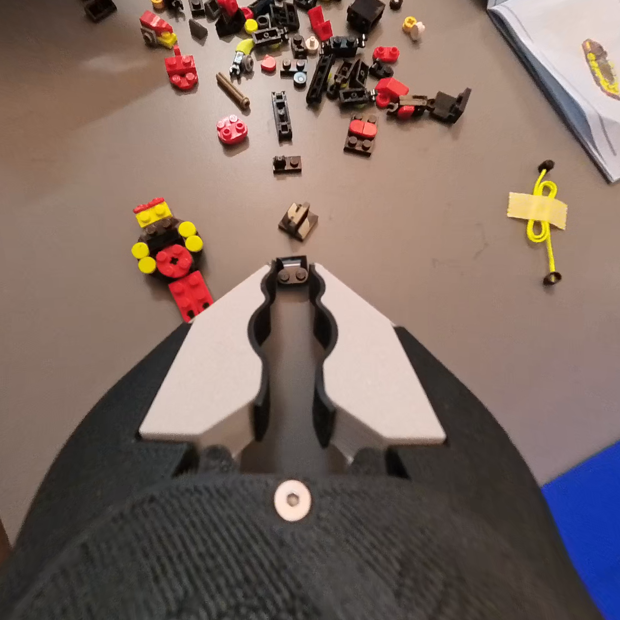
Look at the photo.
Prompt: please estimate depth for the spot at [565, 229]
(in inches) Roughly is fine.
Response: I'd estimate 7 inches.

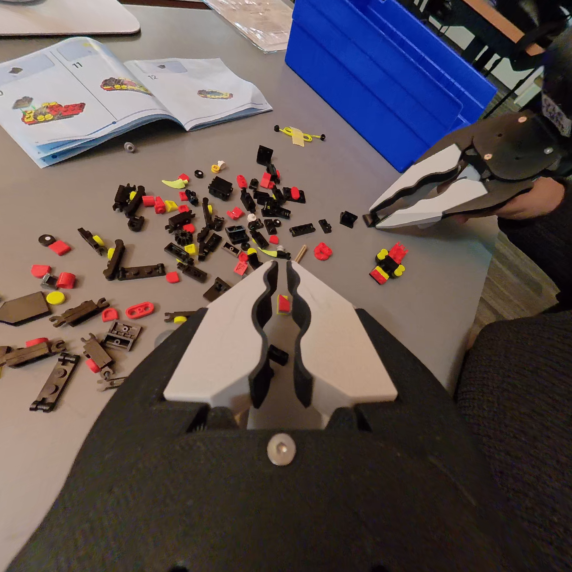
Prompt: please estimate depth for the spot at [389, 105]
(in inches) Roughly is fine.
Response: I'd estimate 13 inches.

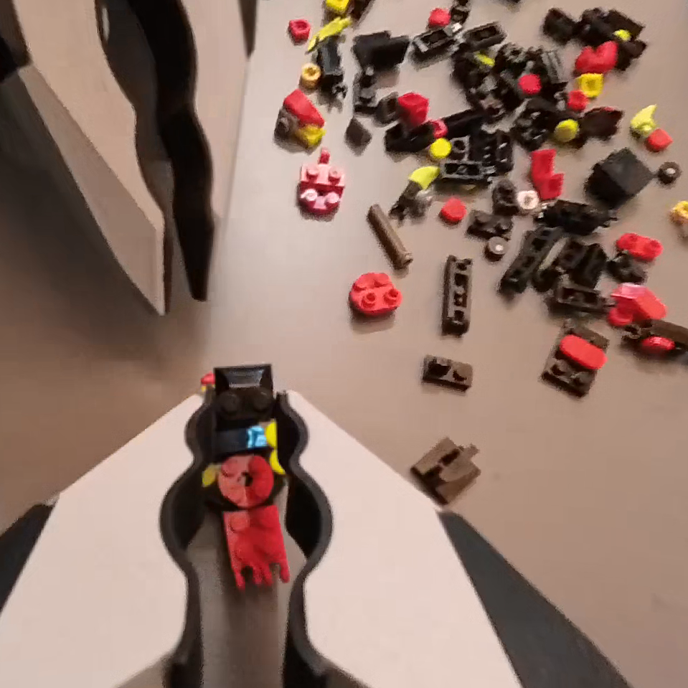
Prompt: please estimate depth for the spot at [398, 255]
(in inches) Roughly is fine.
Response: I'd estimate 9 inches.

